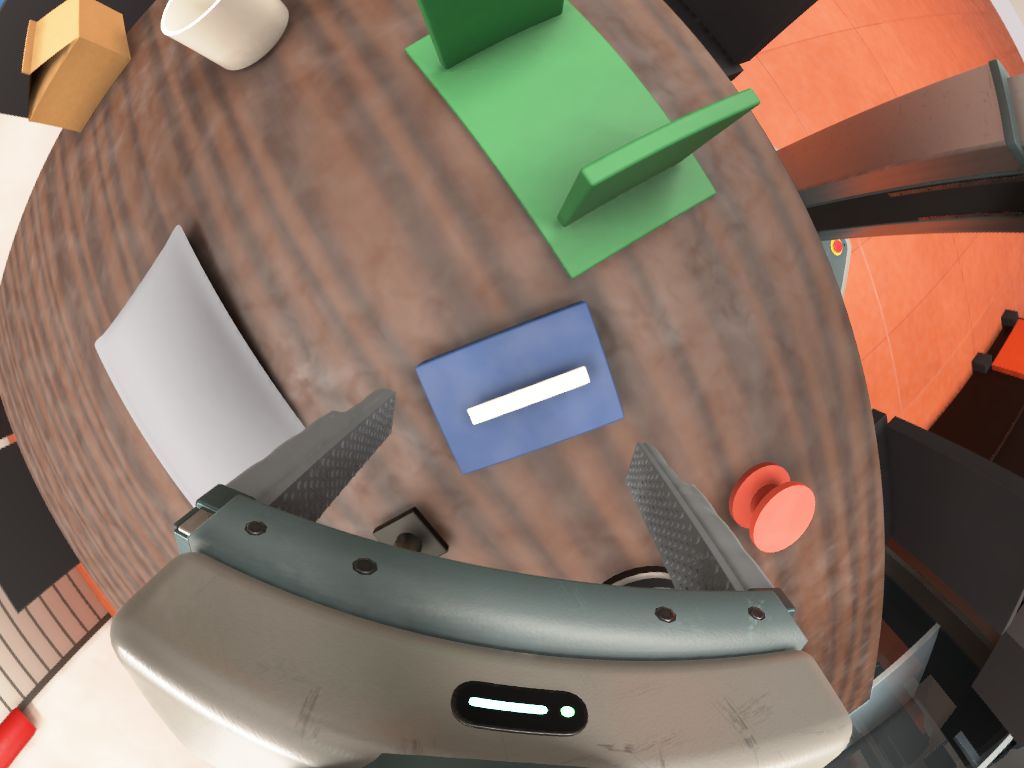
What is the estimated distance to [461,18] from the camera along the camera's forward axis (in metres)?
0.185

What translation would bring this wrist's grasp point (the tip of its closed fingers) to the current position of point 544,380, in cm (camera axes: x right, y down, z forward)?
(2.2, -3.1, 7.3)

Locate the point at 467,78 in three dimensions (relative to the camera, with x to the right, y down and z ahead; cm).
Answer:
(-3.4, -23.3, 24.3)

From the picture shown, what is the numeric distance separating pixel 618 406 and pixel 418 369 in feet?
0.478

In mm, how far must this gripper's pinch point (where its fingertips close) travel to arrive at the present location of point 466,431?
89

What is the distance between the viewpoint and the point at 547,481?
0.321 meters

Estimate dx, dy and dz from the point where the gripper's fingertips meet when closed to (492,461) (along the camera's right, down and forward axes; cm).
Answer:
(-1.5, 2.9, 8.8)

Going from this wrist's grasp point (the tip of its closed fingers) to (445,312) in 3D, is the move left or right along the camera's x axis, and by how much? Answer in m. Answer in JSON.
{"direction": "left", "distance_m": 0.050}

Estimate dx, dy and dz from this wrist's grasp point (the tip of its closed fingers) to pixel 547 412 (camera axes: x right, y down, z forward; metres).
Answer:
(0.024, -0.008, 0.078)

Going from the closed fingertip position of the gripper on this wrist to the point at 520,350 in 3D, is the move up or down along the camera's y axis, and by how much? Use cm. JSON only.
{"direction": "up", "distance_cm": 5.2}

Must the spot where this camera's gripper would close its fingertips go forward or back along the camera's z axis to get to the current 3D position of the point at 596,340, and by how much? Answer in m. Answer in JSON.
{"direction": "forward", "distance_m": 0.065}

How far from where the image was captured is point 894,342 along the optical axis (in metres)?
1.058

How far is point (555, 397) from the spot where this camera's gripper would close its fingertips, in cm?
8.3

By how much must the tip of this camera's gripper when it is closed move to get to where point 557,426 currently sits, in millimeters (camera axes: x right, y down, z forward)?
(32, 2, 80)

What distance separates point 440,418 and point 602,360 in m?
0.123

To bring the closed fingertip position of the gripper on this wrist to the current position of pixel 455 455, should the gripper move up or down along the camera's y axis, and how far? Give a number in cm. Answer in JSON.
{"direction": "down", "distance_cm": 2.5}

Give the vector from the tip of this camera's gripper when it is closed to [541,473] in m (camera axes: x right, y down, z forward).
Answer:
(0.023, 0.044, 0.113)

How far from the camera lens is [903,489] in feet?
2.027

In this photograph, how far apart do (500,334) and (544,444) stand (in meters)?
0.086

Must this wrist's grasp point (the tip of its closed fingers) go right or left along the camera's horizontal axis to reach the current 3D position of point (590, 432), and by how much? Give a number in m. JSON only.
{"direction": "right", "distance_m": 0.061}
